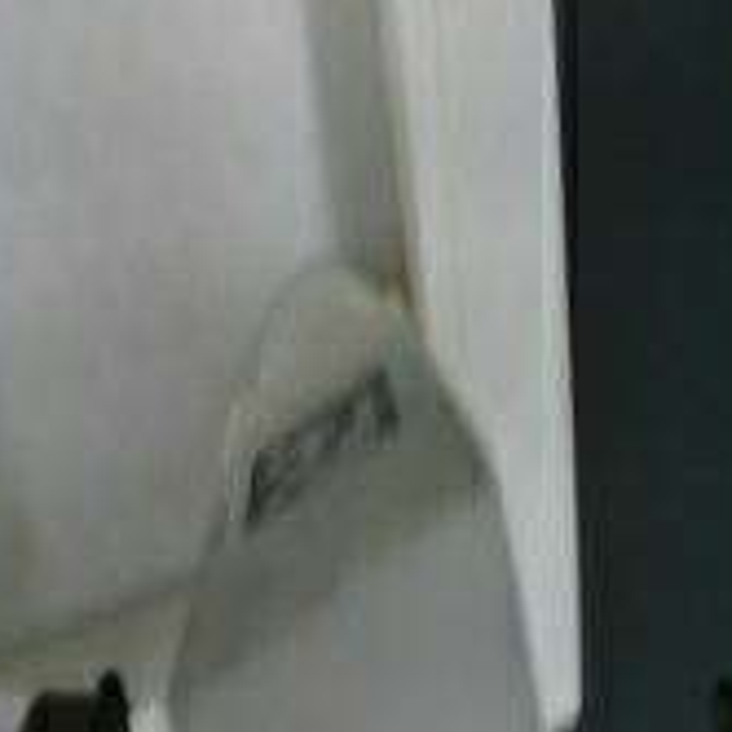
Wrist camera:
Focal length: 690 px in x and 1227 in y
From the camera's viewpoint, the closer of point <601, 654> and point <178, 183> is point <178, 183>.
The camera is separated from point <557, 178> by 5.0 inches.
The distance between the camera and point <174, 562> comes out to 6.2 inches.
Point <703, 557> lies at a distance from point <178, 183> of about 5.6 inches.
Looking through the camera, point <703, 557> is about 7.2 inches away.
The camera depth at point <654, 451> is 6.9 inches.
